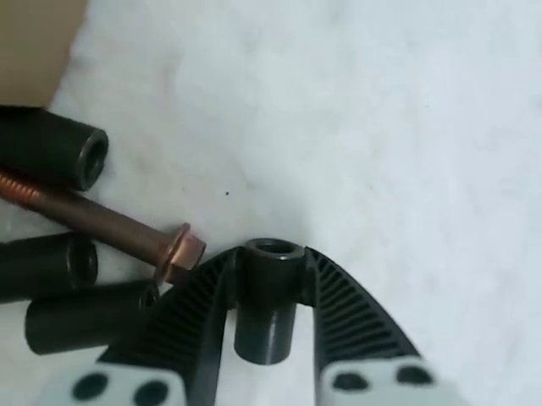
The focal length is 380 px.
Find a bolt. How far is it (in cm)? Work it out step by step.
Location: (93, 217)
Edge pixels: (18, 206), (199, 260)
Size in the image = √((199 − 18)² + (260 − 206)²) = 189 px
Actual size ≈ 5.2 cm
Distance = focal length × actual size ÷ size in the image = 380 × 5.2 ÷ 189 = 10.5 cm
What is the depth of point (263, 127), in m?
0.114
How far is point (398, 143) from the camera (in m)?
0.118
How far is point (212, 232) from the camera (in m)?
0.120
